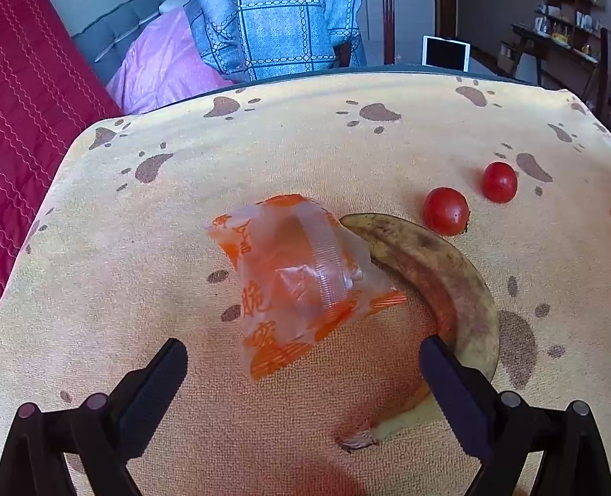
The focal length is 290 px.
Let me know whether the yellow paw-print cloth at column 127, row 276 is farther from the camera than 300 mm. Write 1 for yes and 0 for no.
0
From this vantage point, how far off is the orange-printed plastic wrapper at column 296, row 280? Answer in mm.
approximately 109 mm
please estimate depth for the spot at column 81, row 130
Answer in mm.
approximately 613 mm
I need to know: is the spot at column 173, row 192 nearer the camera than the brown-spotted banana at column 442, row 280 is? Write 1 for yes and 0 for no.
0
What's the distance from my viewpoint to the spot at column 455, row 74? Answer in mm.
approximately 303 mm
